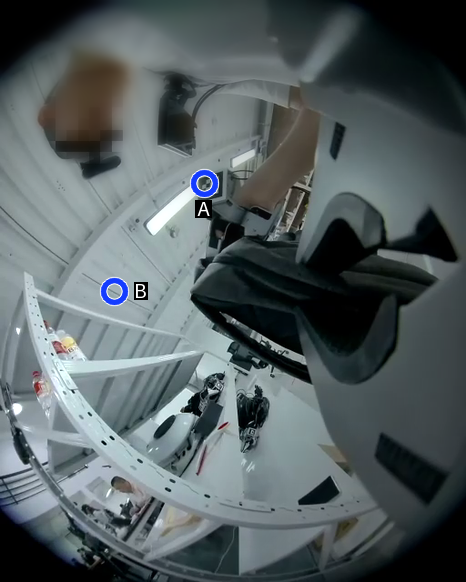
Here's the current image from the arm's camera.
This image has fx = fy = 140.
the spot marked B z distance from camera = 5.4 ft
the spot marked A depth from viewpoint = 0.7 ft
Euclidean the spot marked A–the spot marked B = 7.2 ft
